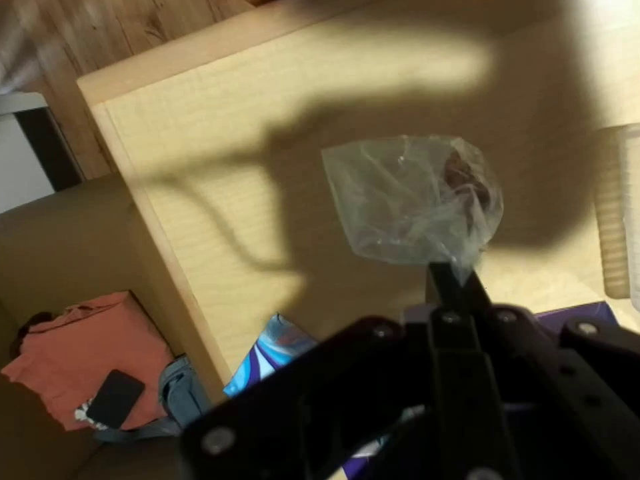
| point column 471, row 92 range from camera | 344 mm. |
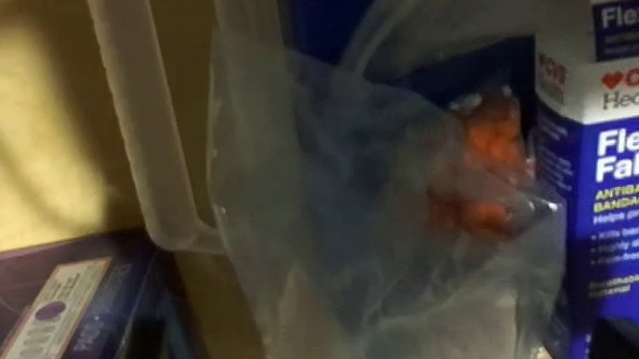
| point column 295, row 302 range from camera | 247 mm. |
